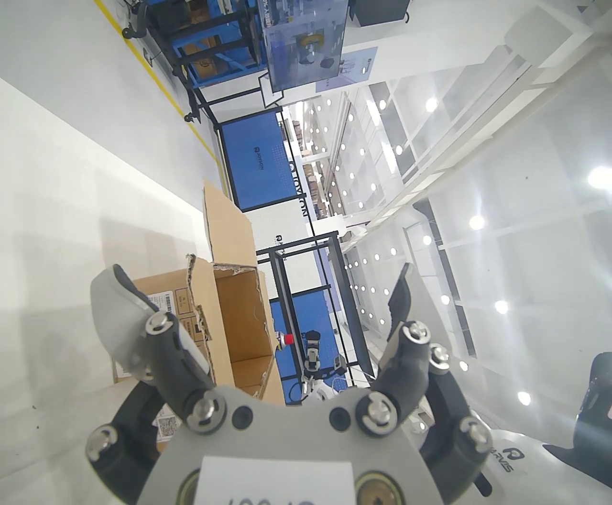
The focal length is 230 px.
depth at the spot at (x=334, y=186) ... 6.6 metres
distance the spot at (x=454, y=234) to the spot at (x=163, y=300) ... 6.0 metres
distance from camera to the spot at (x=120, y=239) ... 0.4 metres
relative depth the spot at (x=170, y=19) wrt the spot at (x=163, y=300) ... 1.4 metres
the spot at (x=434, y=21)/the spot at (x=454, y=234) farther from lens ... The spot at (x=454, y=234)
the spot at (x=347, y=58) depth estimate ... 3.1 metres
